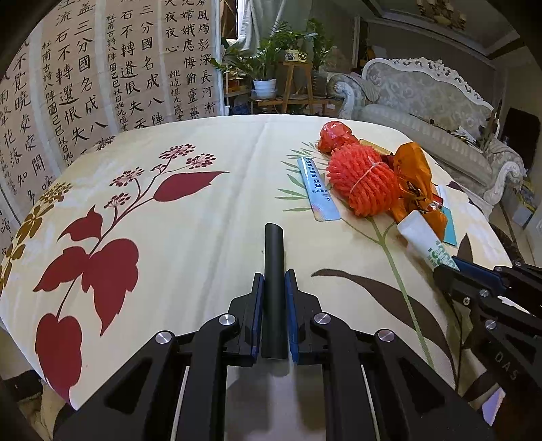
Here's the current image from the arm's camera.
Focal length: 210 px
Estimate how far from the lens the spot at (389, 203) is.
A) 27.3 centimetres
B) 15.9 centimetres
B
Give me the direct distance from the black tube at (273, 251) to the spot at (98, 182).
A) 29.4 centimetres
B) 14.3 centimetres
A
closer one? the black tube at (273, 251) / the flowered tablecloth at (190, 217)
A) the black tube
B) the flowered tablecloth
A
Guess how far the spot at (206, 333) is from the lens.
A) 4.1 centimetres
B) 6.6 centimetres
B
